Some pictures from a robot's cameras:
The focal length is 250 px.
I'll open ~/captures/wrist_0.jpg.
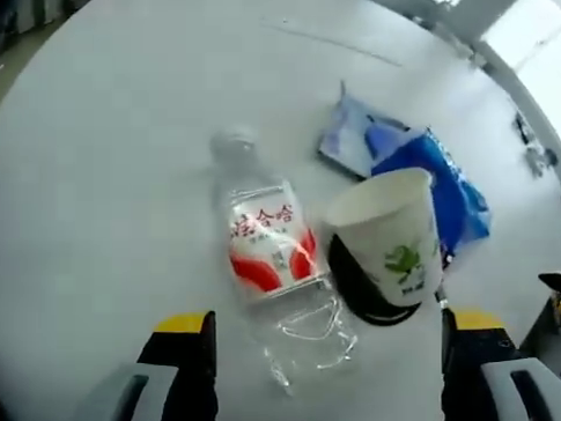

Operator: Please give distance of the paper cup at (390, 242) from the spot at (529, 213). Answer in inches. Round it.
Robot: approximately 22 in
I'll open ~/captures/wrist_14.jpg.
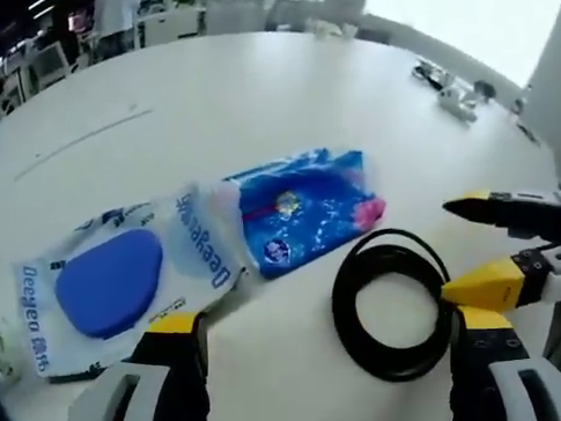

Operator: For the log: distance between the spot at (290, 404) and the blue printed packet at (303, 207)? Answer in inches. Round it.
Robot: approximately 6 in
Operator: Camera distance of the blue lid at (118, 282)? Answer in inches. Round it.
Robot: approximately 6 in
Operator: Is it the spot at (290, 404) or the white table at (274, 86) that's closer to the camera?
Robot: the spot at (290, 404)
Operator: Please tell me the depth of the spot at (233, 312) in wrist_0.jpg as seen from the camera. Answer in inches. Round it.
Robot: approximately 6 in
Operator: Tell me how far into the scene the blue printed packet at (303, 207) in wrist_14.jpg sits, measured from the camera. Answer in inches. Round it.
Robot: approximately 8 in
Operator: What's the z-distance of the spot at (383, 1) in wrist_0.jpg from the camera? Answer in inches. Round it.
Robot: approximately 54 in
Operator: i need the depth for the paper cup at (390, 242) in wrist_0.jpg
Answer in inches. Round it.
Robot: approximately 5 in
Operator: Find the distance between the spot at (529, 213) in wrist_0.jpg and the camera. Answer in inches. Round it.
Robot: approximately 14 in
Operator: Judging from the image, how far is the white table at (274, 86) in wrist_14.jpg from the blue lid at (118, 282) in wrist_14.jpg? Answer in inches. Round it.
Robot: approximately 15 in
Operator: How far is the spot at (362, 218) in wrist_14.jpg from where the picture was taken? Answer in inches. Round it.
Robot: approximately 8 in
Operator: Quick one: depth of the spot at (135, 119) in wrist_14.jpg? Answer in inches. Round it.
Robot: approximately 12 in
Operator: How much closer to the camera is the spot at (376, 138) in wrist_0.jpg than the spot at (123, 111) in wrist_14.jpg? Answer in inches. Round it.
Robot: 3 in
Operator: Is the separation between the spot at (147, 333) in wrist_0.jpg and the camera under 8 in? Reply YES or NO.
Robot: YES
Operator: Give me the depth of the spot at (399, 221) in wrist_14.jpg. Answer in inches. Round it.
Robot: approximately 9 in
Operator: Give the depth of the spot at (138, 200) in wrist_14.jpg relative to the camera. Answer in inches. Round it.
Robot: approximately 8 in
